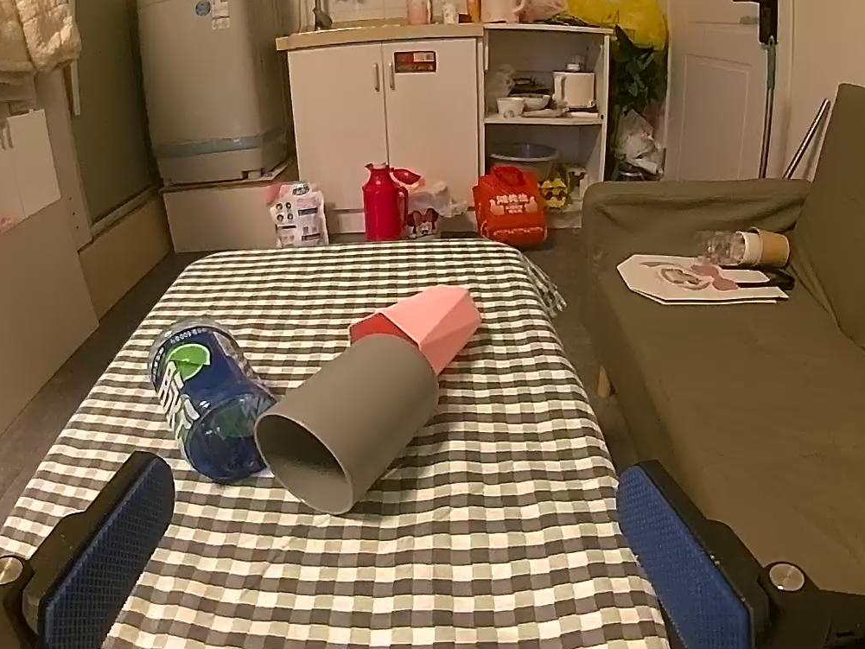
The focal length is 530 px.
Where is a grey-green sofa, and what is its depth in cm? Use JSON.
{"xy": [830, 381], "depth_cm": 63.4}
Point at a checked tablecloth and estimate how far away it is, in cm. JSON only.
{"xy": [380, 632], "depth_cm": 22.1}
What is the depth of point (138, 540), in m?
0.086
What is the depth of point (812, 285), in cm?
85.7
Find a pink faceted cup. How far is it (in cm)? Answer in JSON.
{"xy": [426, 322], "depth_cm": 36.7}
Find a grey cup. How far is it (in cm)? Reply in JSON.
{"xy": [344, 428], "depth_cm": 27.0}
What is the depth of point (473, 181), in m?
1.952
